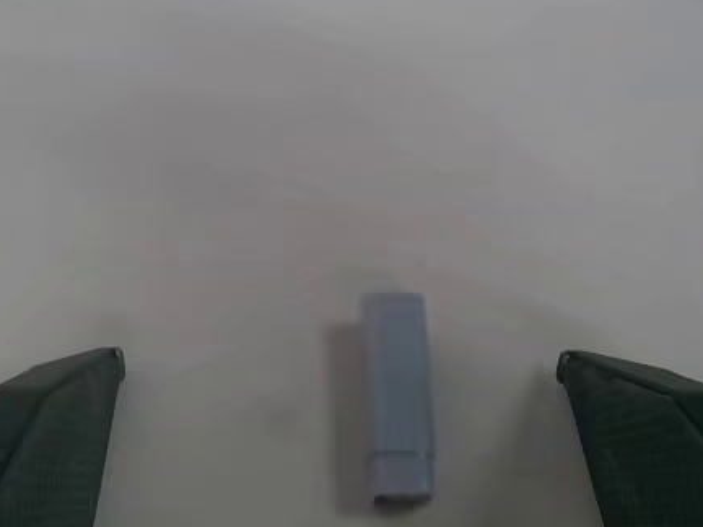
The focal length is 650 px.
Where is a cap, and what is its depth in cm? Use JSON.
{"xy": [394, 400], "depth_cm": 9.8}
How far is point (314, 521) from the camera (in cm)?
9.4
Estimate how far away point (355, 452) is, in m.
0.099
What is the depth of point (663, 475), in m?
0.073
